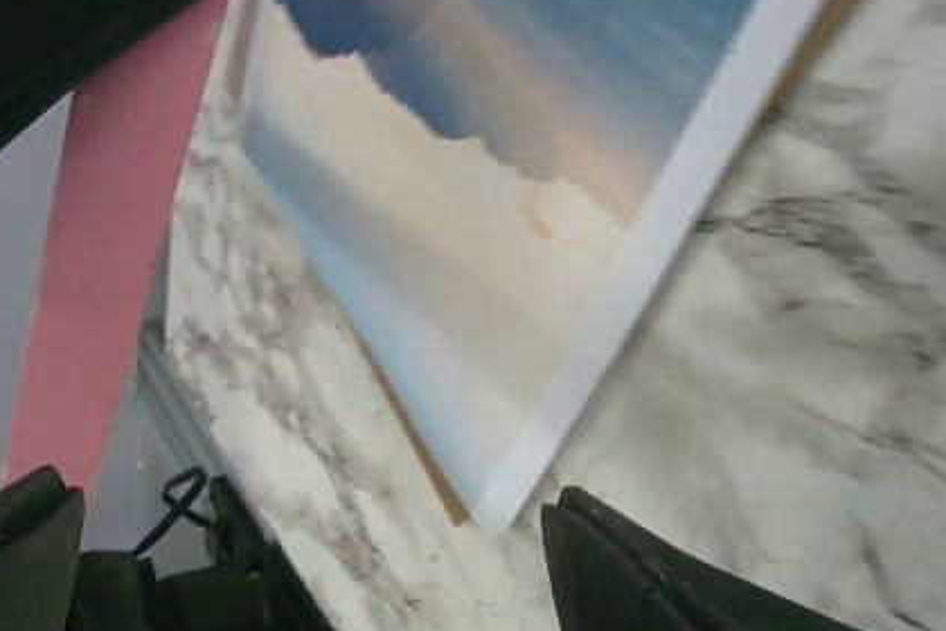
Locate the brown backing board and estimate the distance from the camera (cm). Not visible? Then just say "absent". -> (451, 496), 37 centimetres
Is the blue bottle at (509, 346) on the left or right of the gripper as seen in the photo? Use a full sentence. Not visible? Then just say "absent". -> absent
